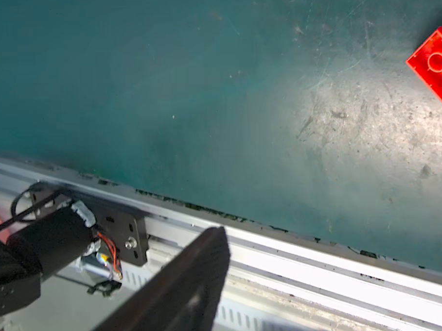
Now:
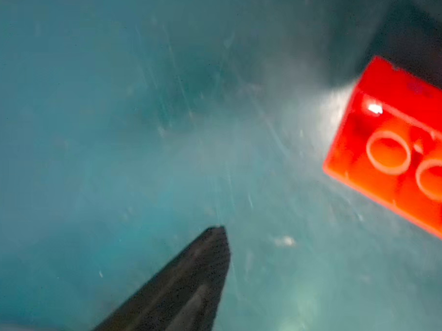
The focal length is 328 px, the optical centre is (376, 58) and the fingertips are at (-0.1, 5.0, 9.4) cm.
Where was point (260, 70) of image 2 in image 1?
[377, 15]
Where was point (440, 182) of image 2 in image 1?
out of view
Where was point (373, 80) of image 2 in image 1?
[441, 31]
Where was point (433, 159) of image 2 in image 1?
out of view
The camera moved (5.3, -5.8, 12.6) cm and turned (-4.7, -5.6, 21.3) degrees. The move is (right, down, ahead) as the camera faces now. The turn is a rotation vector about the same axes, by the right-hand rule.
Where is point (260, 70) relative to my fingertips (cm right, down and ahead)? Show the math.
Same point in image 1: (377, 15)
Lens distortion: small
With the camera's turn undone = (377, 15) rotated by (4.7, 5.6, -21.3) degrees = (388, -16)
Shift in x = 388 - 260 = 128 px
Pixels from centre = 388 - 376 = 12 px
Depth = (focal length × move right - pixels from centre × move ahead) / shift = (328 × 5.3 - 12 × 12.6) / 128 = (1738.4 - 151.2) / 128 = 1587.2 / 128 = 12.4 cm
Right of the camera = (x - centre x) × depth / focal length = (260 - 376) × 12.4 / 328 = -4.4 cm
Down from the camera = (y - centre y) × depth / focal length = (70 - 58) × 12.4 / 328 = 0.5 cm
Offset = (right, down, depth) - fingertips = (-4.4, 0.5, 12.4) - (-0.1, 5.0, 9.4) = (-4.3, -4.5, 3.0) cm
Between the fingers? no
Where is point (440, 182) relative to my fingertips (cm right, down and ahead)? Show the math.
Same point in image 1: out of view, so can't triangulate
Depth ≈ 9.1 cm
Right of the camera ≈ 1.8 cm
Down from the camera ≈ 3.2 cm
Offset = (right, down, depth) - fingertips = (1.8, 3.2, 9.1) - (-0.1, 5.0, 9.4) = (1.9, -1.8, -0.3) cm
Between the fingers? maybe
